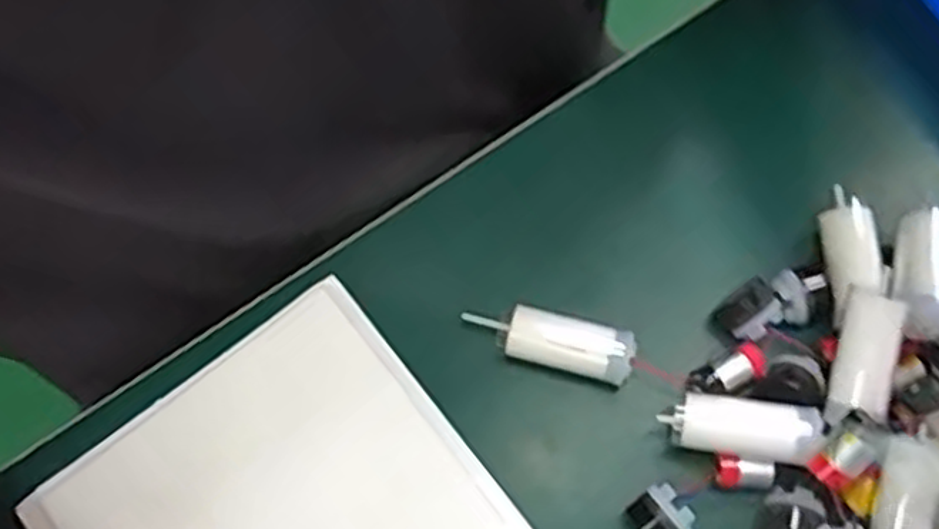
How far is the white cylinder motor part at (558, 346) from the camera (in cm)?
35.7
